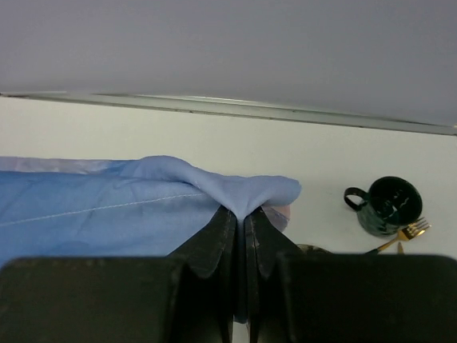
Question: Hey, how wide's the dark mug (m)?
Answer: Just about 0.106 meters.

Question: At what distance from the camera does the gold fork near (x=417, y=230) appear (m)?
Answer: About 0.576 meters from the camera.

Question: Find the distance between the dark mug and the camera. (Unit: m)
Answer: Roughly 0.576 meters.

